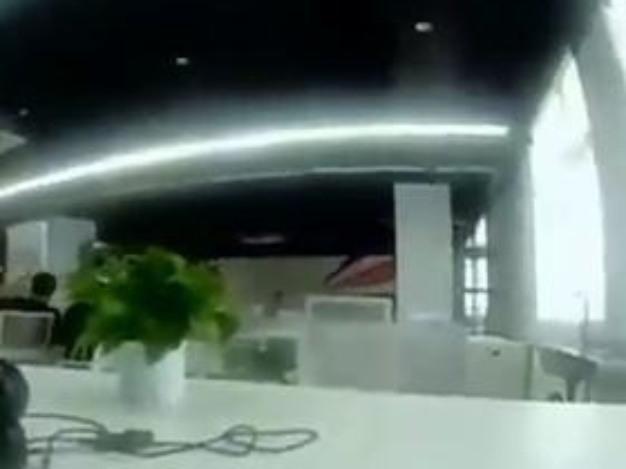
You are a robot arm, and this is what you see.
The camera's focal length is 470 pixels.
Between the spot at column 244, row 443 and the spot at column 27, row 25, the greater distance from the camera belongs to the spot at column 27, row 25.
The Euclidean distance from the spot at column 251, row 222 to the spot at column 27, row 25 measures 300cm.
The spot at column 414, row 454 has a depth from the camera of 58cm.
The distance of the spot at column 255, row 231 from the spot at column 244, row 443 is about 423cm.
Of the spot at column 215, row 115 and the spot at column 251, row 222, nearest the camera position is the spot at column 215, row 115.
